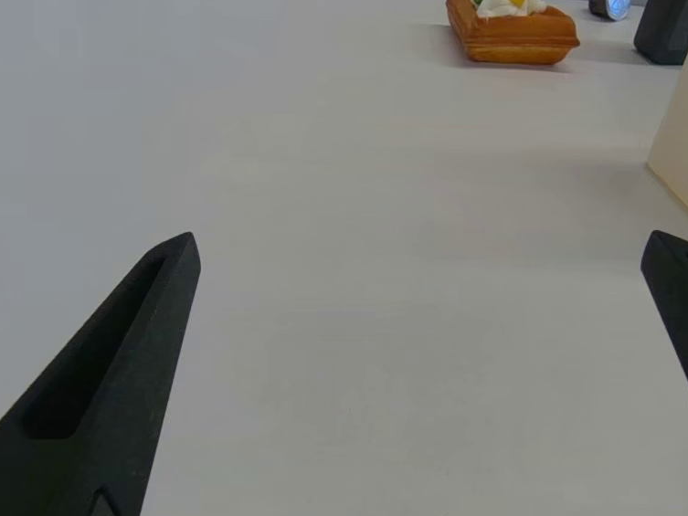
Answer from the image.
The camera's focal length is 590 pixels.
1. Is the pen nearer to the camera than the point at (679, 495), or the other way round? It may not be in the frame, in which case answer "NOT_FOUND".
NOT_FOUND
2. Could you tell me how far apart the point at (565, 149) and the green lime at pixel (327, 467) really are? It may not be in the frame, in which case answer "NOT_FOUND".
NOT_FOUND
